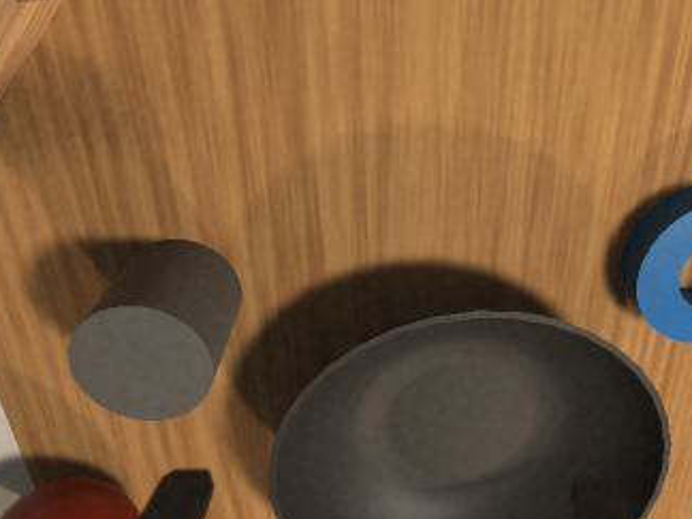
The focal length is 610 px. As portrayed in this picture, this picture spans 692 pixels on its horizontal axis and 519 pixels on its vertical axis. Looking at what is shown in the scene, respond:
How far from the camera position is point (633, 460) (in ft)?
0.876

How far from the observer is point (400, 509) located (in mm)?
311

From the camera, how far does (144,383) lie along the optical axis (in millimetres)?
226

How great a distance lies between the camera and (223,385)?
0.294 meters

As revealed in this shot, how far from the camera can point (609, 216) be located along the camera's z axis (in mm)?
250

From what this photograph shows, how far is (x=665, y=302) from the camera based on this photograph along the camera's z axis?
9.63 inches

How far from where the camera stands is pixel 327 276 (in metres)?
0.267

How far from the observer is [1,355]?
0.290m

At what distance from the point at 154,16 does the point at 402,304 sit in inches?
5.73

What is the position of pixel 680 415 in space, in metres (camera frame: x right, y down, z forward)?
(0.173, 0.081, 0.294)

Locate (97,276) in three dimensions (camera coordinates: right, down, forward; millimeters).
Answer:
(-103, 9, 271)
